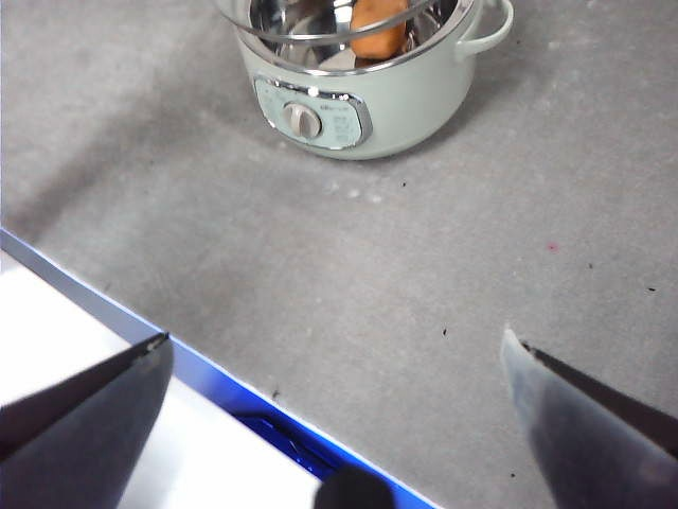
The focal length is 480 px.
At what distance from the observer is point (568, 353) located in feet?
1.34

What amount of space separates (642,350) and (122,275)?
19.53 inches

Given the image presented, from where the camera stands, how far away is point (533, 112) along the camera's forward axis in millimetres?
525

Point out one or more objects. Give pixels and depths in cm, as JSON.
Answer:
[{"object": "pot", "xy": [361, 106], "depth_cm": 42.9}, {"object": "orange-brown potato", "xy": [379, 45], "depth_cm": 48.5}]

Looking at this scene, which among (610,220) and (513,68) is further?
(513,68)

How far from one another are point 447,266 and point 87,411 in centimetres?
39.7

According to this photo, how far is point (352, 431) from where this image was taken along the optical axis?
1.323 ft

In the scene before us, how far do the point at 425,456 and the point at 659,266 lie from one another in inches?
10.60

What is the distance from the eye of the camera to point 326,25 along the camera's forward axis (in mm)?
574

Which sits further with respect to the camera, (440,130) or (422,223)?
(440,130)

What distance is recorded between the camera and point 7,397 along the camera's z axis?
45.9cm

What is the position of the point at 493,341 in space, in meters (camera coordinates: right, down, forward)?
(0.128, 0.079, 0.422)

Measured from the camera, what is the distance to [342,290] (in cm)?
46.3

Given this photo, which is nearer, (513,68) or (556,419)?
(556,419)

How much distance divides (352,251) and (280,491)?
0.731ft

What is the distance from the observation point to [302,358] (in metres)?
0.44

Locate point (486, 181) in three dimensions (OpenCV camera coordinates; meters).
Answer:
(0.144, -0.073, 0.495)

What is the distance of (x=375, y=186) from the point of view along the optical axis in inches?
20.12
